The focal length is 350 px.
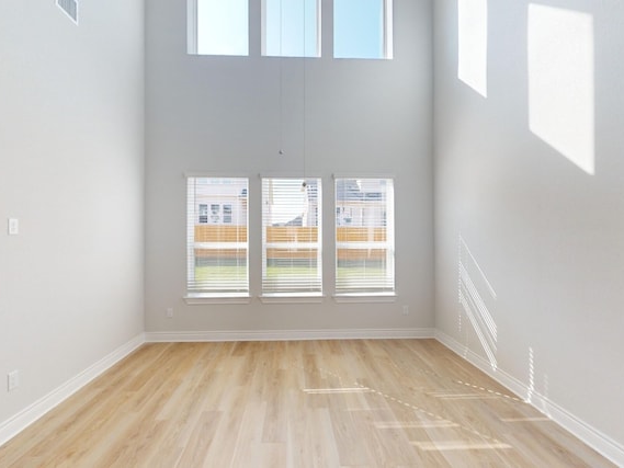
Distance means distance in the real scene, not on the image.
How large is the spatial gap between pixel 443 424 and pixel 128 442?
218 cm

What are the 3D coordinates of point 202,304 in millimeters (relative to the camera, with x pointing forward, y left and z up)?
(4607, 1441, -919)

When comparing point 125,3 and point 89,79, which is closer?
point 89,79

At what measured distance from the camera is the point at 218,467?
2.08 meters

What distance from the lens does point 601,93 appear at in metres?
2.31

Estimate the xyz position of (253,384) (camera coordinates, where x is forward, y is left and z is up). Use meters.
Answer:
(3.26, 0.54, -1.39)

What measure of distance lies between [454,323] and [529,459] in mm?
2098

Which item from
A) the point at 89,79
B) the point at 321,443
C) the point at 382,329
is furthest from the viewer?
the point at 382,329

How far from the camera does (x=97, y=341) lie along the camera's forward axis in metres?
3.48

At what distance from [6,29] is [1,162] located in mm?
914

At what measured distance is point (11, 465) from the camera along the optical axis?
6.86 ft

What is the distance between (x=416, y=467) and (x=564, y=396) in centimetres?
131

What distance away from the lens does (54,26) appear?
2.83 m

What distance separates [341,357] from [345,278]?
114 cm

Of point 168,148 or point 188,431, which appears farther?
point 168,148

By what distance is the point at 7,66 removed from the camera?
234cm

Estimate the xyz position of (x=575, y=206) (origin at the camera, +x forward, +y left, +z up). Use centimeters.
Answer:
(251, -183, 19)

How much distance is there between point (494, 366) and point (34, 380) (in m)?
3.91

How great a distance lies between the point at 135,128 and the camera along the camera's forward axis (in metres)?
4.31

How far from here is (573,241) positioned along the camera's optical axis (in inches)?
99.5

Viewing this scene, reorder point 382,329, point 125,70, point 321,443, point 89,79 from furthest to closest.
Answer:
point 382,329 > point 125,70 > point 89,79 > point 321,443

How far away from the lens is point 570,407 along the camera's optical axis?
2535 millimetres
